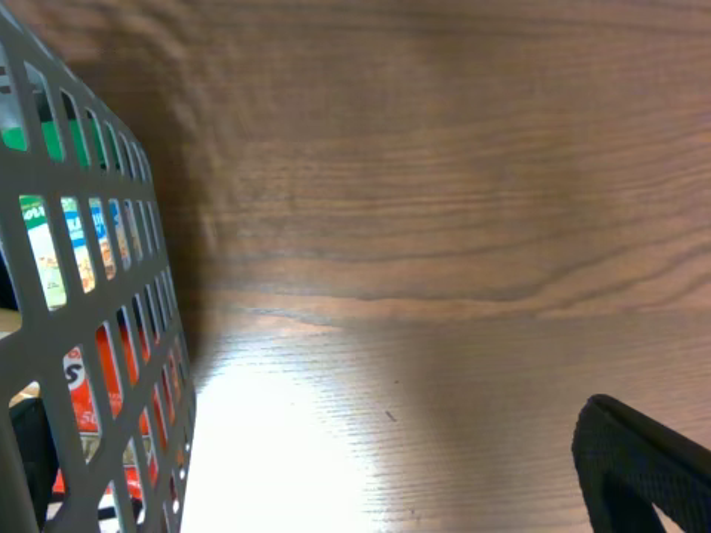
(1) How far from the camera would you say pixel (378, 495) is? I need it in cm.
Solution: 35.1 centimetres from the camera.
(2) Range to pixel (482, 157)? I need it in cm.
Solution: Close to 32.9 centimetres.
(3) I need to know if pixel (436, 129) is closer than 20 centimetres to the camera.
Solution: No.
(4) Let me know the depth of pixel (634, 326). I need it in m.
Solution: I'd say 0.360 metres.
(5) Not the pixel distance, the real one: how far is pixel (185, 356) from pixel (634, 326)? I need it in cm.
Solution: Close to 31.6 centimetres.
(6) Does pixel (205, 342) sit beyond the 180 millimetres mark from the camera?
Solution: Yes.
